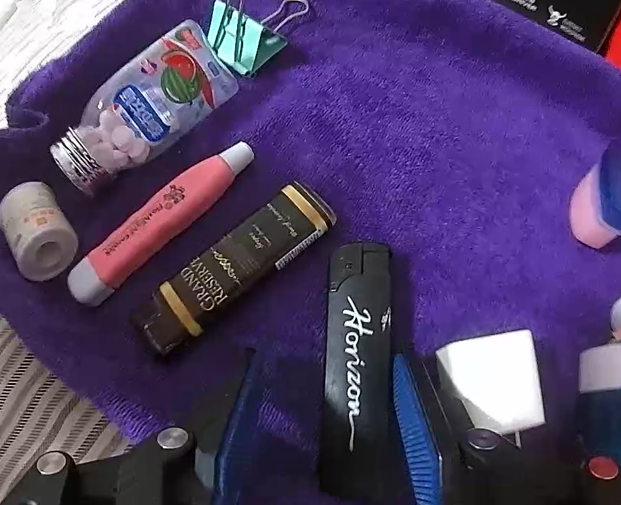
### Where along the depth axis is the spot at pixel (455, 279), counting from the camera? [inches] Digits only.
5.4

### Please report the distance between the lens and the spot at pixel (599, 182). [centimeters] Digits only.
11.8

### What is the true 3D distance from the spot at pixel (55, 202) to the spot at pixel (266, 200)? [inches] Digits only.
3.5

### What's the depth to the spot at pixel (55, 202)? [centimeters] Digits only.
14.6

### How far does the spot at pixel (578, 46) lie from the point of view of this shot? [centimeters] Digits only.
13.7

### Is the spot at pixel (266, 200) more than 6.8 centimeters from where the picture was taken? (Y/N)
Y.

